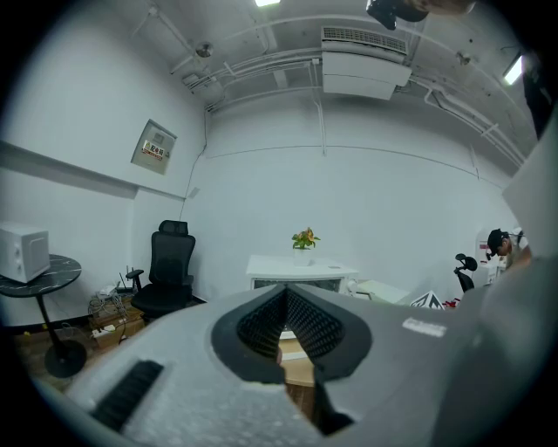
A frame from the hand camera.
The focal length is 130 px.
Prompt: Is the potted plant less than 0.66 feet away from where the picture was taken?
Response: Nope

